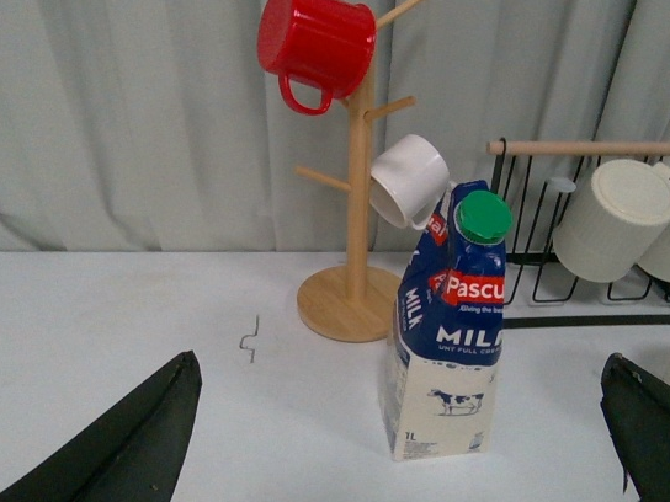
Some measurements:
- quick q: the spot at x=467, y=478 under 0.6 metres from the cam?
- yes
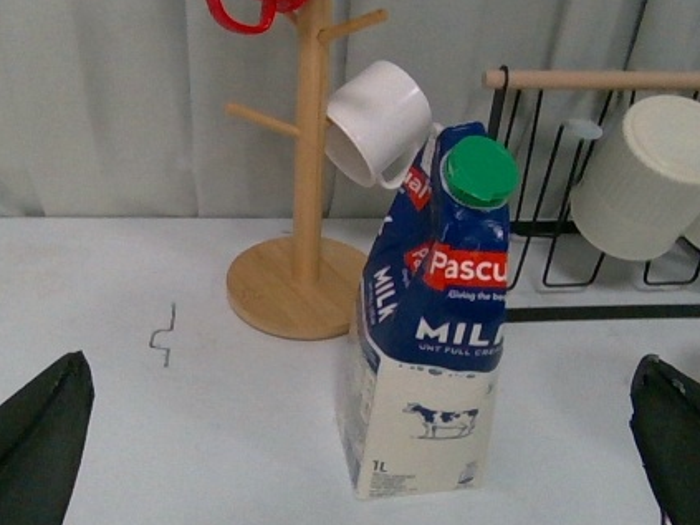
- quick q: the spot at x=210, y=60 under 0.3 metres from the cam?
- no
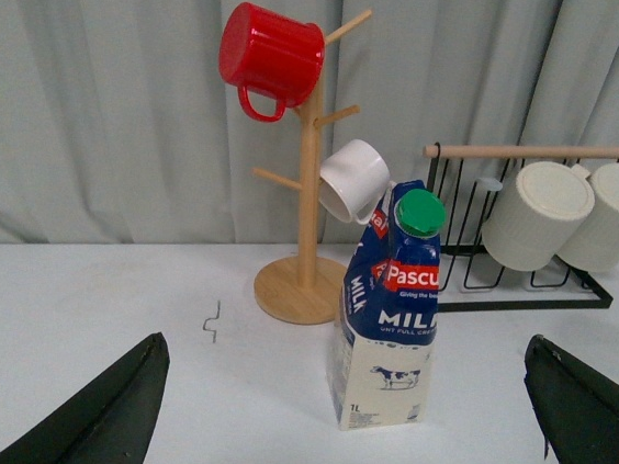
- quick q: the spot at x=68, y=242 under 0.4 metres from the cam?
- no
